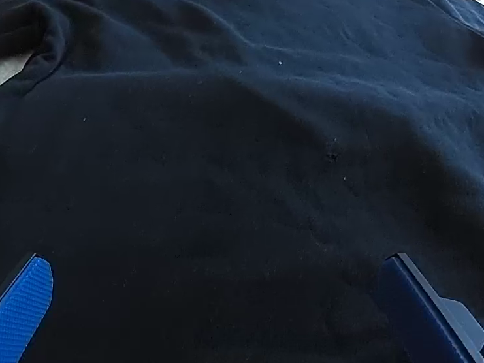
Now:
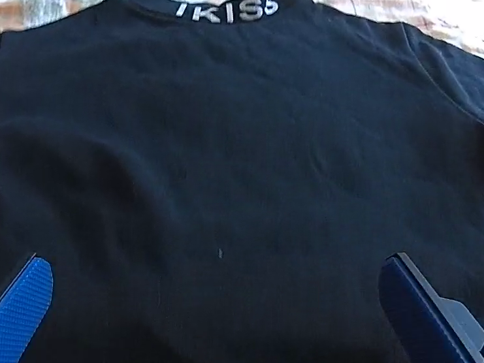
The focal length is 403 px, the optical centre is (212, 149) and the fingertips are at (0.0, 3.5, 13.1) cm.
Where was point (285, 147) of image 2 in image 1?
[320, 21]
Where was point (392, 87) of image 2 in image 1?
[401, 3]
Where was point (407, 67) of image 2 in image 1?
out of view
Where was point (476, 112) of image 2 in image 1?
[468, 25]
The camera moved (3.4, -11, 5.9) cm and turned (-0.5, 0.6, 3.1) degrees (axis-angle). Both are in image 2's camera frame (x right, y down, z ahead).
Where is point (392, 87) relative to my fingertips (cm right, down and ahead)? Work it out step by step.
Same point in image 1: (401, 3)
Lens distortion: too large to triangulate
Depth ~ 29.1 cm
Right of the camera ~ 14.1 cm
Down from the camera ~ -4.8 cm
From the fingertips = (right, down, depth) - fingertips = (14.1, -4.8, 29.1) - (0.0, 3.5, 13.1) = (14.1, -8.3, 16.0) cm
Would closing now pinch that exact spot? no
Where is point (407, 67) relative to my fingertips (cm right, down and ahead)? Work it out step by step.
Same point in image 1: out of view, so can't triangulate
Depth ~ 30.6 cm
Right of the camera ~ 16.4 cm
Down from the camera ~ -6.9 cm
From the fingertips = (right, down, depth) - fingertips = (16.4, -6.9, 30.6) - (0.0, 3.5, 13.1) = (16.4, -10.4, 17.5) cm
Would closing now pinch that exact spot? no
